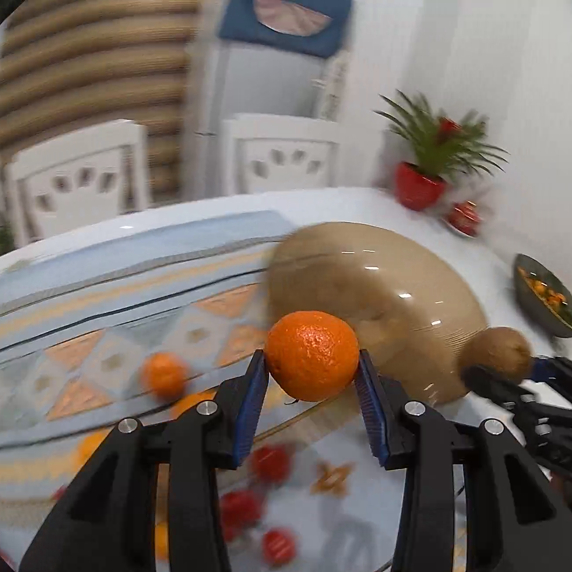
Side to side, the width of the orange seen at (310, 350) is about 0.04 m.
